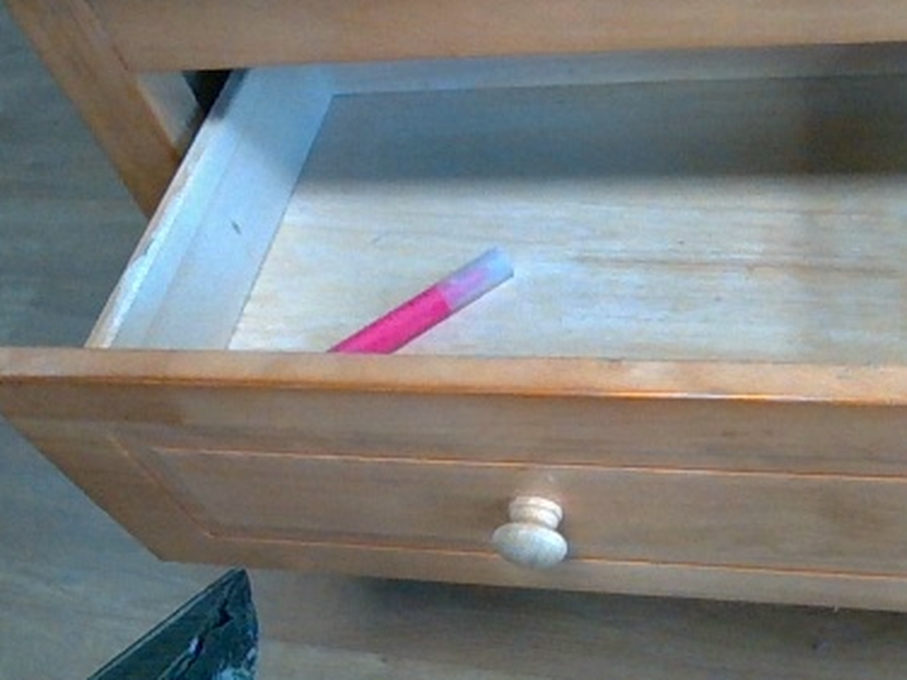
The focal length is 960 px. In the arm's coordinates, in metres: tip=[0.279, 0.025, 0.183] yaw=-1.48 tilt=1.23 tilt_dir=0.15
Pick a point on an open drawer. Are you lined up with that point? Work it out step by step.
Open drawer: at (746, 490)
Going straight down, the gripper lands: below the image
Error right in the image ≈ 0.026 m
Error up in the image ≈ 0.125 m
Image right, in the arm's axes = (cos(yaw), sin(yaw)) = (cos(-1.48), sin(-1.48)) = (0.091, -0.996)
Image up, in the arm's axes = (-sin(yaw), cos(yaw)) = (0.996, 0.091)
Move = error right * image right + error up * image up = 0.026 * (0.091, -0.996) + 0.125 * (0.996, 0.091) = (0.127, -0.015) m
Goal = tip + move = (0.279, 0.025) + (0.127, -0.015) = (0.406, 0.010) m
Distance to move = sqrt(0.127^2 + (-0.015)^2) = 0.128 m
Lined up (within 0.02 m)? 0.128 >= 0.02, so no
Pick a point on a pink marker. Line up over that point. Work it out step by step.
Pink marker: at (418, 305)
Going straight down, the gripper lands: below the image
Error right in the image ≈ -0.105 m
Error up in the image ≈ 0.259 m
Image right, in the arm's axes = (cos(yaw), sin(yaw)) = (cos(-1.48), sin(-1.48)) = (0.091, -0.996)
Image up, in the arm's axes = (-sin(yaw), cos(yaw)) = (0.996, 0.091)
Move = error right * image right + error up * image up = -0.105 * (0.091, -0.996) + 0.259 * (0.996, 0.091) = (0.248, 0.128) m
Goal = tip + move = (0.279, 0.025) + (0.248, 0.128) = (0.527, 0.153) m
Distance to move = sqrt(0.248^2 + 0.128^2) = 0.279 m
Lined up before the move (within 0.02 m)? 0.279 >= 0.02, so no
